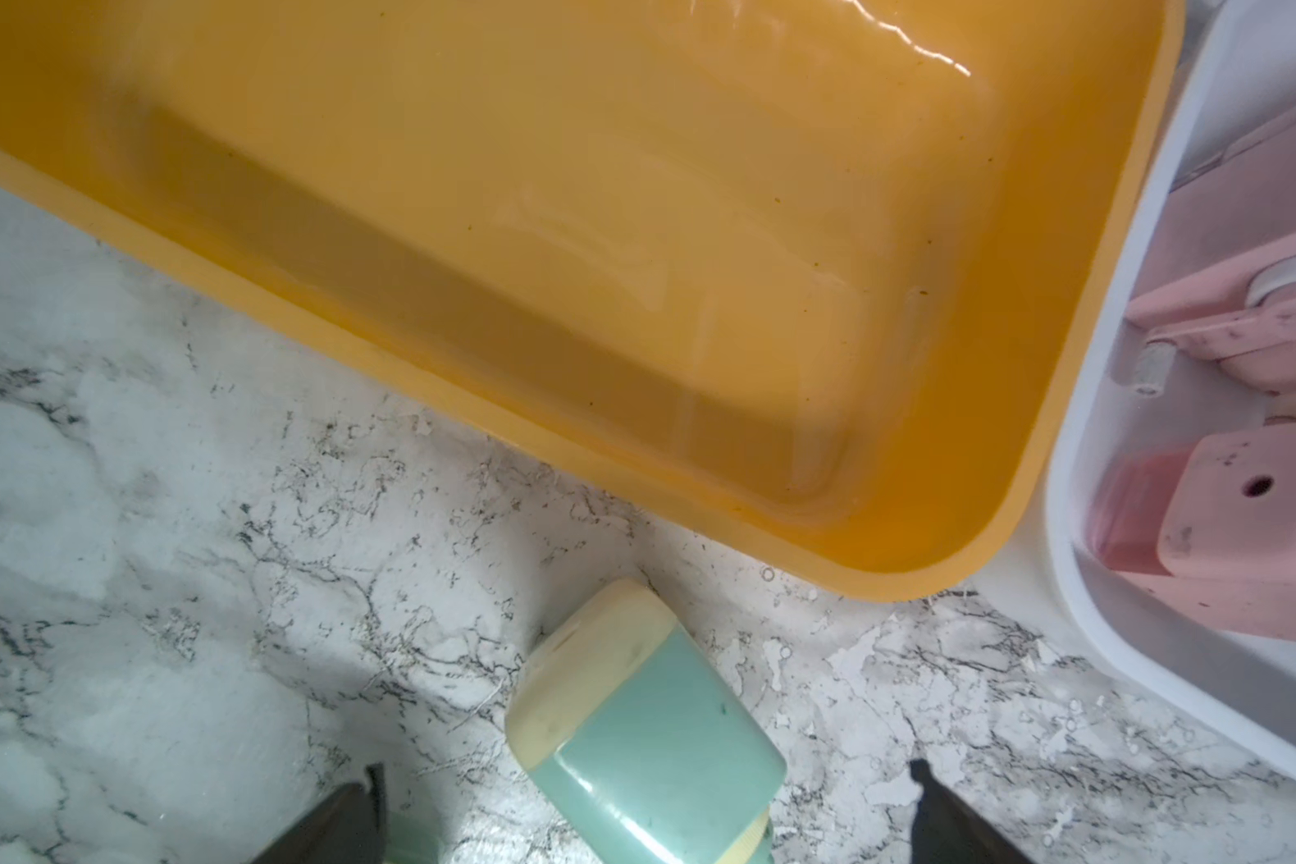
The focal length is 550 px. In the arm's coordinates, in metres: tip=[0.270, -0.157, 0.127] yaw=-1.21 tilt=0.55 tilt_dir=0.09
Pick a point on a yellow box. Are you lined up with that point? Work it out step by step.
Yellow box: pixel (935, 576)
Going straight down, the gripper lands at: (605, 728)
Offset right in the picture ≈ 0.096 m
Offset up in the picture ≈ 0.032 m
Picture right, in the arm's axes = (cos(yaw), sin(yaw)) = (cos(-1.21), sin(-1.21)) = (0.353, -0.936)
Picture up, in the arm's axes = (-sin(yaw), cos(yaw)) = (0.936, 0.353)
Move = offset right * picture right + offset up * picture up = 0.096 * (0.353, -0.936) + 0.032 * (0.936, 0.353) = (0.064, -0.079) m
New position = tip + move = (0.270, -0.157) + (0.064, -0.079) = (0.334, -0.236) m
Length of the move = sqrt(0.064^2 + (-0.079)^2) = 0.102 m
Lined up (within 0.02 m)? 0.102 >= 0.02, so no
